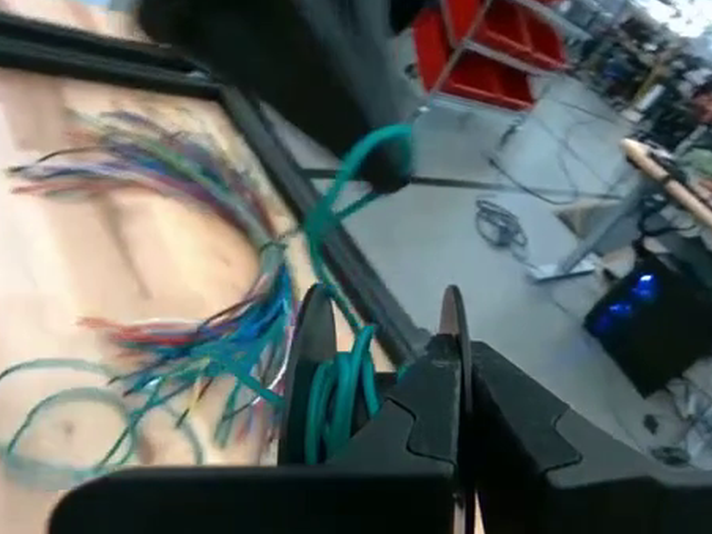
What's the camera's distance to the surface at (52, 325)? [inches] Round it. approximately 14 inches
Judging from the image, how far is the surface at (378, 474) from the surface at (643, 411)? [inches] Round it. approximately 96 inches
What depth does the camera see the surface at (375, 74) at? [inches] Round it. approximately 5 inches
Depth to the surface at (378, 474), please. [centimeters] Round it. approximately 3 centimeters
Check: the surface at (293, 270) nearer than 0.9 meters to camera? yes
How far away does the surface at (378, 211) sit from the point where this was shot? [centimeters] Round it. approximately 222 centimeters
